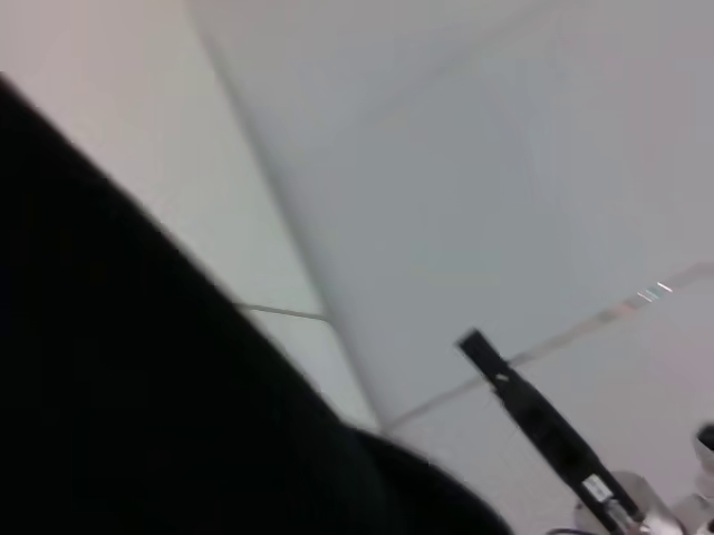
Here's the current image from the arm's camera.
pixel 633,444 depth value: 68.4 cm
pixel 397,390 z distance from camera: 78.5 cm
Distance (pixel 189,51, pixel 488,176): 45.8 cm
